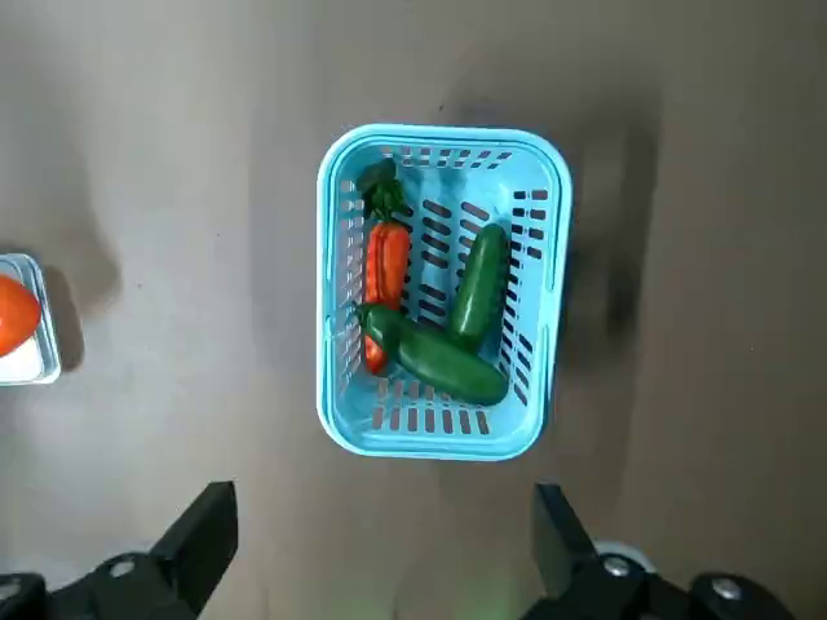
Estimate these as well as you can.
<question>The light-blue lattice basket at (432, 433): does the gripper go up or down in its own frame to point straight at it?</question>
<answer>down</answer>
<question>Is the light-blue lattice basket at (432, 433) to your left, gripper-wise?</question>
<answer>no</answer>
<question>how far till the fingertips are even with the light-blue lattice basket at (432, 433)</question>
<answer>29.2 cm</answer>
